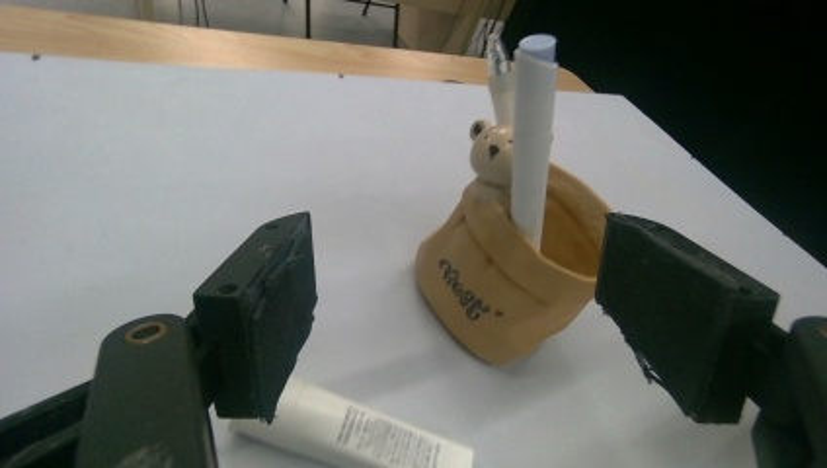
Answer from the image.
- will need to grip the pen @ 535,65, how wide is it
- Roughly 12 millimetres.
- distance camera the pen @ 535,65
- 122 millimetres from the camera.
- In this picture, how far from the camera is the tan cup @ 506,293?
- 180 millimetres from the camera.
